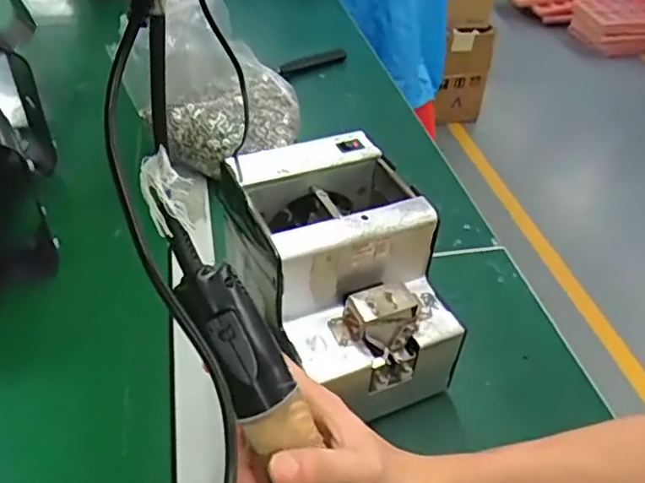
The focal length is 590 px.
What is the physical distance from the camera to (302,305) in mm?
425

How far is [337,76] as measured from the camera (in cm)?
91.3

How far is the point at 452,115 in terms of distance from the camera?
2.23 meters

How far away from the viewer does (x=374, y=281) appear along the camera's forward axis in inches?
17.43

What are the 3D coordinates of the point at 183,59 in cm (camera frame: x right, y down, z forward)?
(-14.9, -19.5, 63.7)

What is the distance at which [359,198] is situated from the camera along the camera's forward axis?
0.50 m

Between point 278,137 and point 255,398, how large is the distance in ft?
1.34

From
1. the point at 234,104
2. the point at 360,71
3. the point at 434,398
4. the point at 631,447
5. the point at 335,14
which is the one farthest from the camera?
the point at 335,14

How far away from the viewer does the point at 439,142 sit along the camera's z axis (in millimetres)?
2101

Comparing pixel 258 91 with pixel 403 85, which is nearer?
pixel 258 91

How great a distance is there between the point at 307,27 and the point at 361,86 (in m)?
0.47

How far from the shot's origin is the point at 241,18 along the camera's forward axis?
1371mm

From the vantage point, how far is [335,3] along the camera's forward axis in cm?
117.2

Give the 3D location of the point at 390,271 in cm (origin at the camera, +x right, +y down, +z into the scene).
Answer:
(5.0, 2.2, 43.7)

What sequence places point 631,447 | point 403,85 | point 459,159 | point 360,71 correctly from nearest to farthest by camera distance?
1. point 631,447
2. point 360,71
3. point 403,85
4. point 459,159

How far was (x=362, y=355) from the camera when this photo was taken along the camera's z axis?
0.41 m

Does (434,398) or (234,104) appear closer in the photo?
(434,398)

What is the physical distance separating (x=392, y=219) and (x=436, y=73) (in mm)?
1281

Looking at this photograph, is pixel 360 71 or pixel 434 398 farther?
pixel 360 71

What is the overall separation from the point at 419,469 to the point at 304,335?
0.378 feet

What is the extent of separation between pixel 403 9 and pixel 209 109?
824 mm

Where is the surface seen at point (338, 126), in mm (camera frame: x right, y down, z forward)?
(23, -164, 848)

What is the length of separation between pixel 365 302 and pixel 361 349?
32 mm
